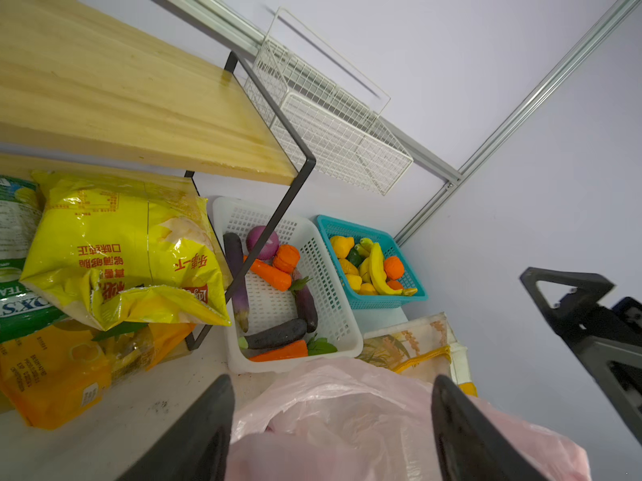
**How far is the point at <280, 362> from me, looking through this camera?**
Estimated at 41.0 cm.

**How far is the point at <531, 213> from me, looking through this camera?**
Estimated at 69.4 cm.

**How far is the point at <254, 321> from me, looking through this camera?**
Estimated at 54.5 cm.

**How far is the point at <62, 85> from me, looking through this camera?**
Estimated at 17.5 cm.

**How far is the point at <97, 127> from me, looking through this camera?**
Estimated at 16.8 cm.

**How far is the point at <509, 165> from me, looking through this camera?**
Estimated at 74.6 cm.

